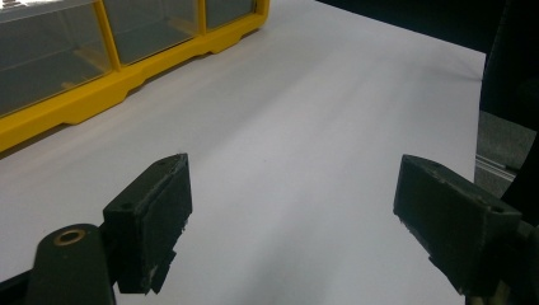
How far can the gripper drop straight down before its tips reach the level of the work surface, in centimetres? The tips are 10.0 centimetres up.
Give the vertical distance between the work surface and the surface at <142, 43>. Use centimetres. It's 4.1 centimetres up.
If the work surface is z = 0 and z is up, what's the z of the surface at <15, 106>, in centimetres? It's 3.0 centimetres up.
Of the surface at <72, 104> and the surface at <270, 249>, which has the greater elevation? The surface at <72, 104> is higher.
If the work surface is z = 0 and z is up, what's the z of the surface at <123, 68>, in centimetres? It's 2.6 centimetres up.
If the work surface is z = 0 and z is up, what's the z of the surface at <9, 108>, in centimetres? Its height is 3.0 centimetres.
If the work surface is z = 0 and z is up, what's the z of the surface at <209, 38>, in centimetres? It's 2.2 centimetres up.
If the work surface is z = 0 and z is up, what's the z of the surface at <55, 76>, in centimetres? It's 4.0 centimetres up.
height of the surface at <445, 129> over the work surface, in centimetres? It's 0.0 centimetres up.
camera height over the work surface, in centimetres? The camera is at 18.6 centimetres.
